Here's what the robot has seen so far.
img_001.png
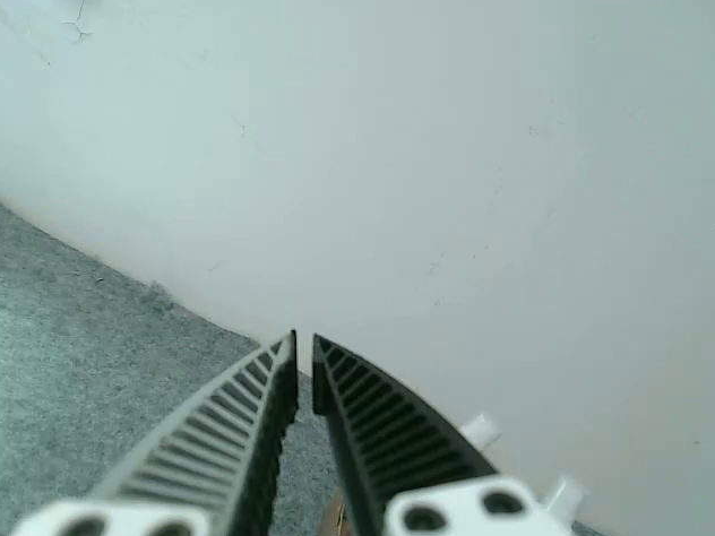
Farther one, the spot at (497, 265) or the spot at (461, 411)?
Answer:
The spot at (461, 411).
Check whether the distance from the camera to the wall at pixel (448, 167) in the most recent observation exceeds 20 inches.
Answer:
No.
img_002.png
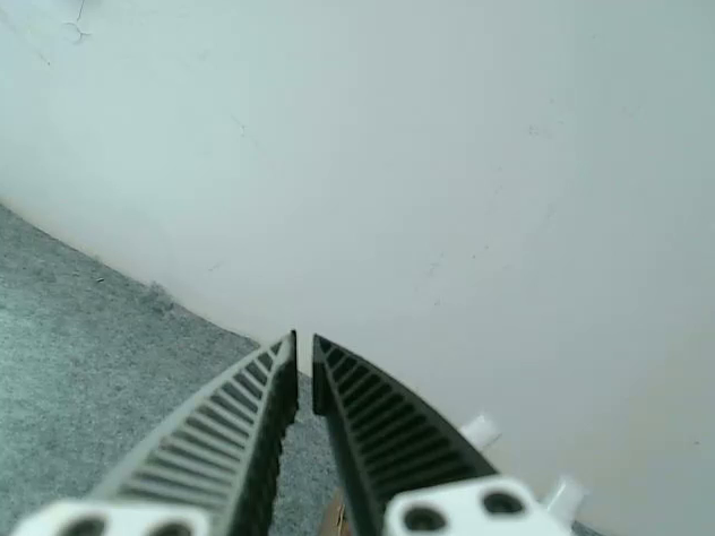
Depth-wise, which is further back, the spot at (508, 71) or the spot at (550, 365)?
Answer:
The spot at (550, 365).
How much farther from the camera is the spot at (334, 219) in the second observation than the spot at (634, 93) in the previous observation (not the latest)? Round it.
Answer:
4 inches.
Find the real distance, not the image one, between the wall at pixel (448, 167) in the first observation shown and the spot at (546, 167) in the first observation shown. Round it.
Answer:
3 inches.
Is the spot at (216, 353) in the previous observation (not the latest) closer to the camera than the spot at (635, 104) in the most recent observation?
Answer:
No.
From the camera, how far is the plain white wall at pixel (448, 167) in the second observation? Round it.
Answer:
16 inches.
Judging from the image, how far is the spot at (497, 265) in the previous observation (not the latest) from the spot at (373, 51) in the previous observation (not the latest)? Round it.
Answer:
8 inches.
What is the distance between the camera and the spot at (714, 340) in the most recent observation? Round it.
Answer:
16 inches.
